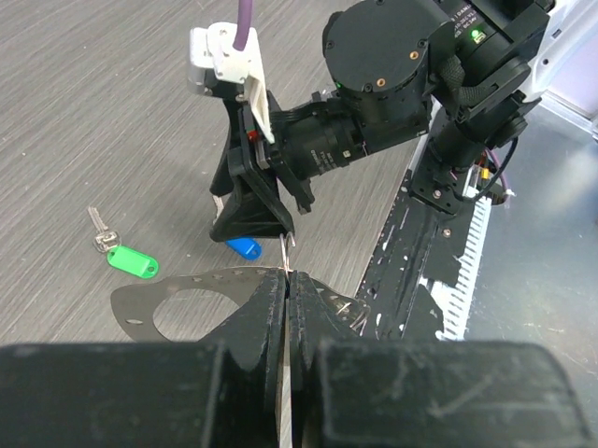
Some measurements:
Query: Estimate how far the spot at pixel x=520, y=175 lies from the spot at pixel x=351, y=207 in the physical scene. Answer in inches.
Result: About 11.9 in.
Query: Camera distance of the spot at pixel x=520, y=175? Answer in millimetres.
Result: It's 614 mm away.
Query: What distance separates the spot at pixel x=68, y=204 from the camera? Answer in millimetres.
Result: It's roughly 394 mm from the lens.
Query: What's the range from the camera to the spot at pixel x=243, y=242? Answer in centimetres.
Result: 42.0 cm or so.
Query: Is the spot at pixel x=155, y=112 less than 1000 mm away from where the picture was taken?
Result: yes
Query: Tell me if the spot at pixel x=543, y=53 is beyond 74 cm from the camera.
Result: no
